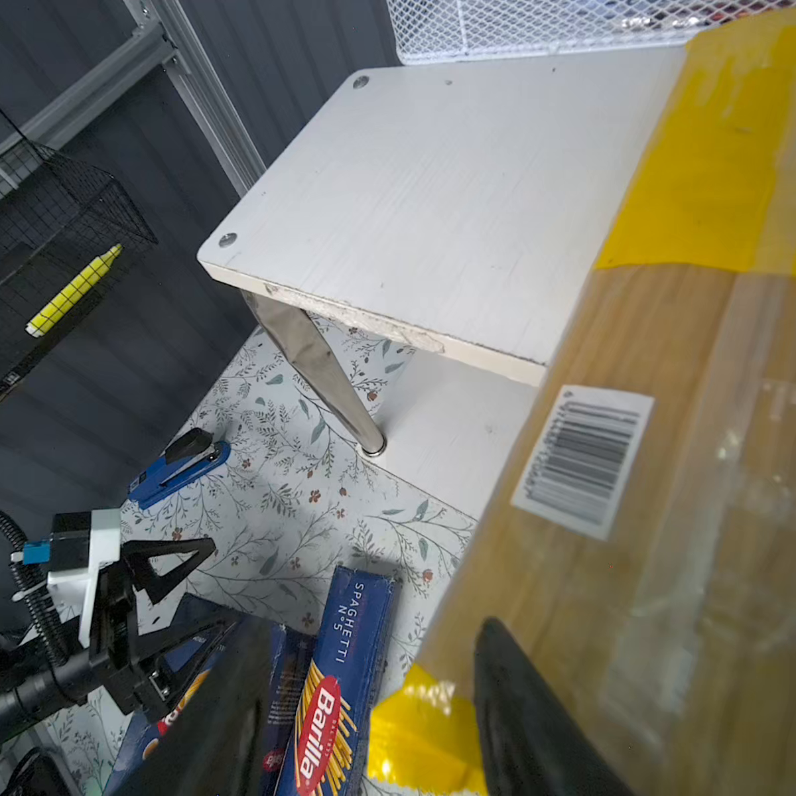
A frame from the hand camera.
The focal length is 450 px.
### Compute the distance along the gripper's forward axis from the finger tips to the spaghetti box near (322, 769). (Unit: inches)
That'd be 5.6 in.

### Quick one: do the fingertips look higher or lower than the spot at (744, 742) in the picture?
The fingertips are higher in the picture.

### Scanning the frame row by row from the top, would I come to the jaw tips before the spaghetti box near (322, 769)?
Yes.

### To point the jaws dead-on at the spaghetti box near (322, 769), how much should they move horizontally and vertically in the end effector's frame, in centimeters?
It's 4.0 cm left and 35.9 cm down in the gripper's frame.

